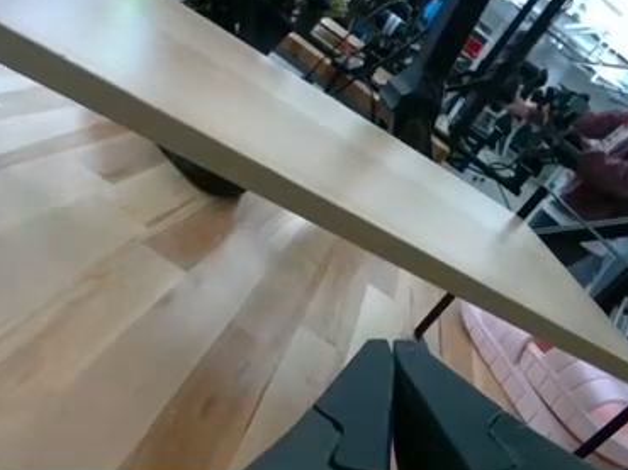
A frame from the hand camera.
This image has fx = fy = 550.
Q: Measured only along the gripper's pointing direction, how far away from the fingertips is the pink slide at x=567, y=396?
A: Close to 32.4 cm.
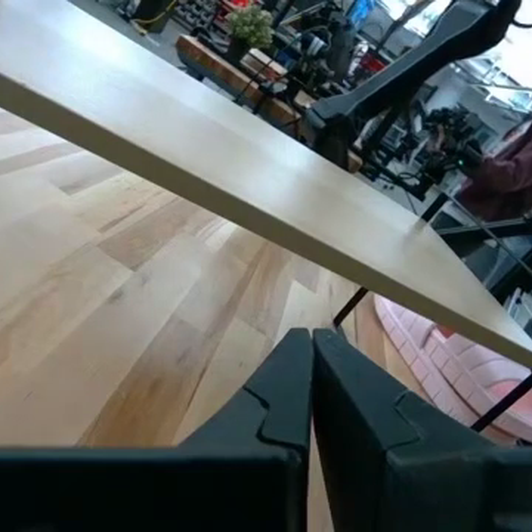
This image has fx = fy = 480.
Q: Measured only along the gripper's pointing direction, how far away from the fingertips is the pink slide at x=467, y=376?
A: Close to 32.5 cm.
